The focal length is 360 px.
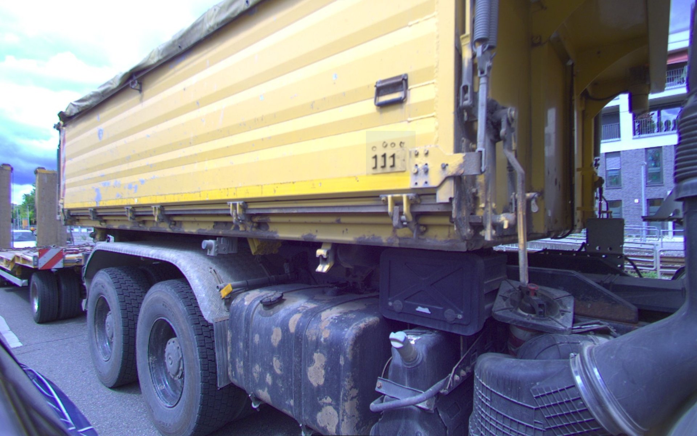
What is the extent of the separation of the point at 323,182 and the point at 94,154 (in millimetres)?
2635

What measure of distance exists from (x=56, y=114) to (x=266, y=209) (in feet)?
12.6

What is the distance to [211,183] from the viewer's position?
2051mm

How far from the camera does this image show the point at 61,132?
13.3 ft

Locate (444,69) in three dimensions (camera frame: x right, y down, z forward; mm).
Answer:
(318, -445, 1131)

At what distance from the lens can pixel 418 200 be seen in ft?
4.02

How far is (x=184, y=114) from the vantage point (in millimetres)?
1916

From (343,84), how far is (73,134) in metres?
3.58

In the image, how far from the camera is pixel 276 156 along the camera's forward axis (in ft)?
6.21

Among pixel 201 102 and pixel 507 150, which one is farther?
pixel 201 102

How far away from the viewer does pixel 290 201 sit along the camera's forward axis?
61.7 inches

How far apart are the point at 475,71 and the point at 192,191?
1.61 m

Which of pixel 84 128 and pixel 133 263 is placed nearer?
pixel 84 128

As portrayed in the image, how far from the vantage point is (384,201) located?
1388mm

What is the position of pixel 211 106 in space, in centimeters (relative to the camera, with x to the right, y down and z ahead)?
(-60, -49, 165)

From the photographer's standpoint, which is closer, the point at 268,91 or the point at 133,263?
the point at 268,91

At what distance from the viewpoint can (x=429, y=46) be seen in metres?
1.12

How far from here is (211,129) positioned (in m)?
1.68

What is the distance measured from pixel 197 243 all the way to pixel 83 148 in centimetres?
187

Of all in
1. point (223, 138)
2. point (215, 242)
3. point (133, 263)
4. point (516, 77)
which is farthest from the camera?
point (133, 263)

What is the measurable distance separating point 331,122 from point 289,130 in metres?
0.49

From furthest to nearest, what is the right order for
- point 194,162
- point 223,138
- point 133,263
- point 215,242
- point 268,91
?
point 133,263 → point 215,242 → point 194,162 → point 223,138 → point 268,91

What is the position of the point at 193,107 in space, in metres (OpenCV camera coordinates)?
(-0.79, -0.56, 1.91)
